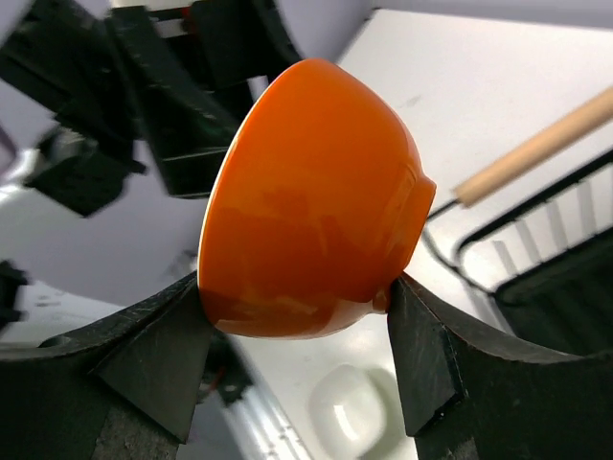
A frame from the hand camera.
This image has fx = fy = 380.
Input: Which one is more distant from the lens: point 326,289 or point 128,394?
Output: point 326,289
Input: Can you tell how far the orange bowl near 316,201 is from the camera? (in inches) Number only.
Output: 4.3
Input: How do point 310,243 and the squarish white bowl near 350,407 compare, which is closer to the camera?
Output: point 310,243
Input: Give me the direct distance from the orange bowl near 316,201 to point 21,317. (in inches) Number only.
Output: 19.2
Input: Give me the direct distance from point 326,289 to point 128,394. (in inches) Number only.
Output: 2.3
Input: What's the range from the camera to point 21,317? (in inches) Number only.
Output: 17.2
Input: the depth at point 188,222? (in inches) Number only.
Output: 34.2
